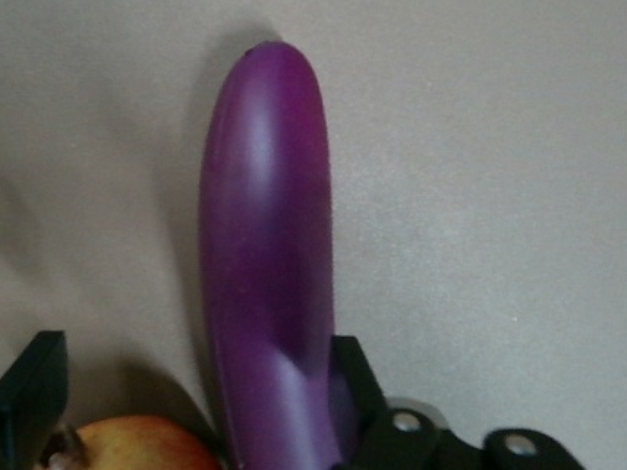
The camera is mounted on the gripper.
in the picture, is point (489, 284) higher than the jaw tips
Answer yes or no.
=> yes
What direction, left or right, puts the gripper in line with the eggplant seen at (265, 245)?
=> right
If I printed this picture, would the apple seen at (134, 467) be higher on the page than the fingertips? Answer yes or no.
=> no
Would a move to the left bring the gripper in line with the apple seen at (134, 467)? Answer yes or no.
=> yes
